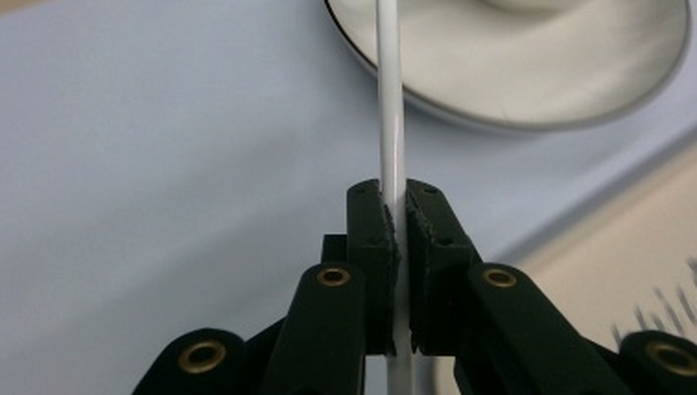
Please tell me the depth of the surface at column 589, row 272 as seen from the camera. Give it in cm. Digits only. 17.0
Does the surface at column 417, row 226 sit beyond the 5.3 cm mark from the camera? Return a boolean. True
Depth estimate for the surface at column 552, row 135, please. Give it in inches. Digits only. 7.7
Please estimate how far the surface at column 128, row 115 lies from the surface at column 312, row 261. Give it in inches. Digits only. 4.6
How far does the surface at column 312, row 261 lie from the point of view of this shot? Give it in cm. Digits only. 17.2
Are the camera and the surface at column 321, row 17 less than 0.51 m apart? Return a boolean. True
